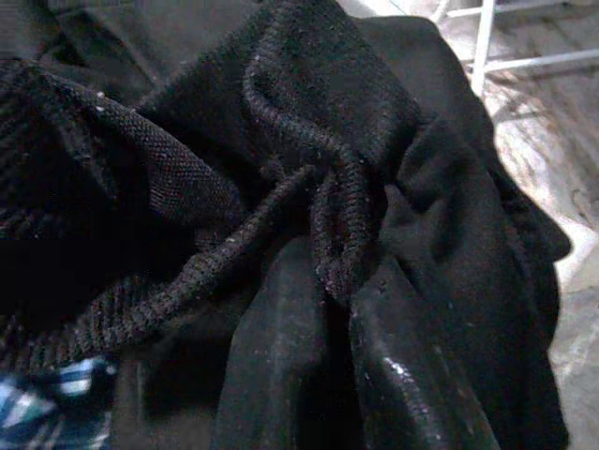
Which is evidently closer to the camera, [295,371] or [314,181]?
[295,371]

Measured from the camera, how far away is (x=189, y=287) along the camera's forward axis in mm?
72

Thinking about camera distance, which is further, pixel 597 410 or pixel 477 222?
pixel 597 410

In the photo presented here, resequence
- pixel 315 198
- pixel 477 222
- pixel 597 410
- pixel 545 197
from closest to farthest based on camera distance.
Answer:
pixel 315 198
pixel 477 222
pixel 597 410
pixel 545 197

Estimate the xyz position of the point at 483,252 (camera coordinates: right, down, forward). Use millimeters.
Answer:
(47, 7, 97)

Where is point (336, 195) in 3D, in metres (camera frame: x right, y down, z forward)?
(0.007, -0.007, 0.077)

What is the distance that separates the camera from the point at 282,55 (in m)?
0.080

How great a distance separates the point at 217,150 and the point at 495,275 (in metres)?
0.077

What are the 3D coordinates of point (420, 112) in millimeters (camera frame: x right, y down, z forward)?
(30, -29, 93)

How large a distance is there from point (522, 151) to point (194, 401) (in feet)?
2.997

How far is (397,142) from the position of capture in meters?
0.093

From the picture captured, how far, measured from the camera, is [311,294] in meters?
0.066

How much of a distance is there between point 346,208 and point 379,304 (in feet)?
0.068

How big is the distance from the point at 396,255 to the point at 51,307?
0.072 m

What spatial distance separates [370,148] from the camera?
0.304 ft

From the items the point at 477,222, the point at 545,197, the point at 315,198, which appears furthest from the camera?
the point at 545,197

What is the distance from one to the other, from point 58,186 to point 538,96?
106.4cm

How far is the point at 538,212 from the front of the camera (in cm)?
13.1

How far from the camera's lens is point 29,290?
6.6 cm

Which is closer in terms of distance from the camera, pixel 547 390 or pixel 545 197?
pixel 547 390

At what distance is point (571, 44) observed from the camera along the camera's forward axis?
3.127 ft

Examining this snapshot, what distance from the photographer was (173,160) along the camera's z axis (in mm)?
83
